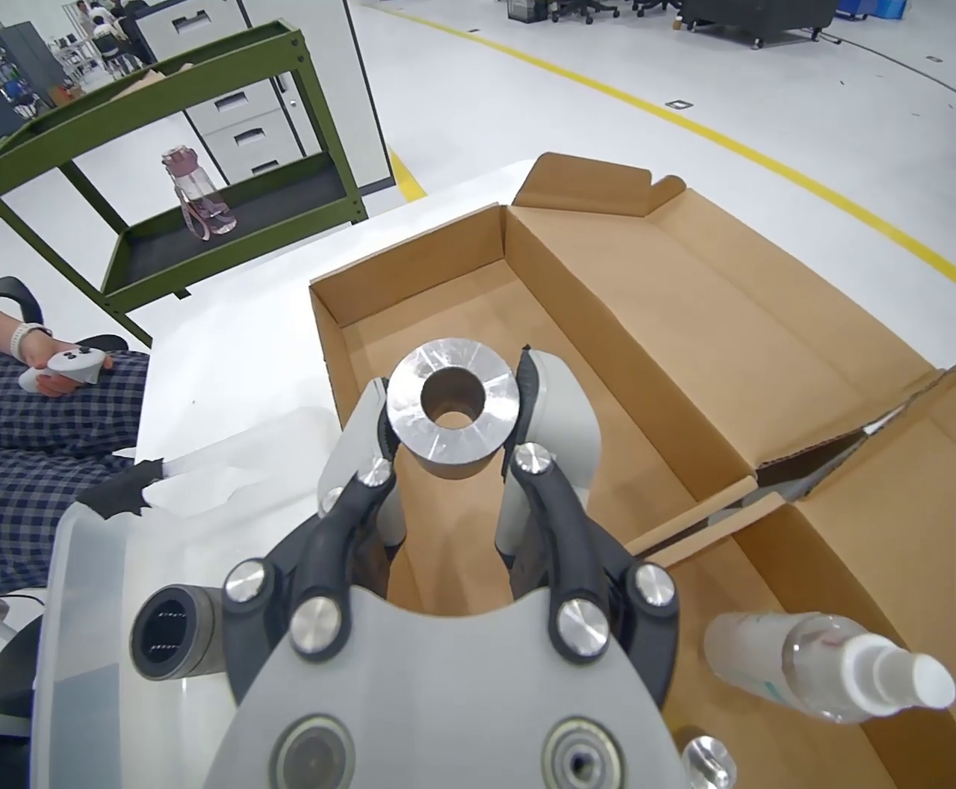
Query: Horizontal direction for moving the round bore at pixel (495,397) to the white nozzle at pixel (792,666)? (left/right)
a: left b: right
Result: b: right
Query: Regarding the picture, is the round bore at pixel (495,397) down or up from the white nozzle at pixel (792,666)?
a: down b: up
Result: b: up
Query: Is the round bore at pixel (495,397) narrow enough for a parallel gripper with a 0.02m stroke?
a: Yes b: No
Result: b: No
